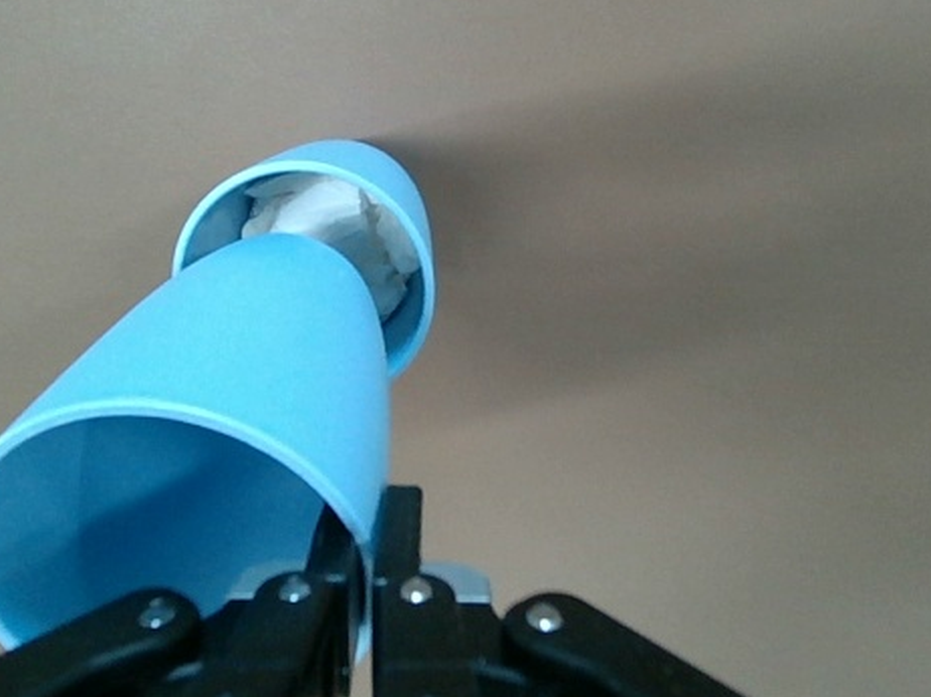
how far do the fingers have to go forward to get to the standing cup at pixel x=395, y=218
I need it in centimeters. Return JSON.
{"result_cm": 11.1}
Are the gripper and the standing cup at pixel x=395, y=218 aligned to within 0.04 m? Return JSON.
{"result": false}
